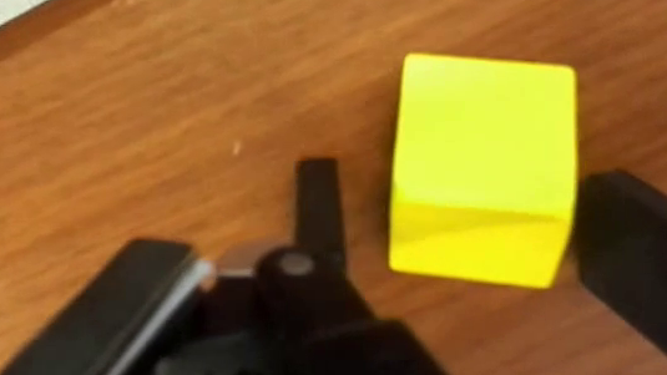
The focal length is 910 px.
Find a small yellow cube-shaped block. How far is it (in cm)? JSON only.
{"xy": [483, 156], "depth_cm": 15.1}
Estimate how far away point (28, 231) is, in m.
0.182
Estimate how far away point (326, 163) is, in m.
0.160
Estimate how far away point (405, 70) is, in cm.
16.0
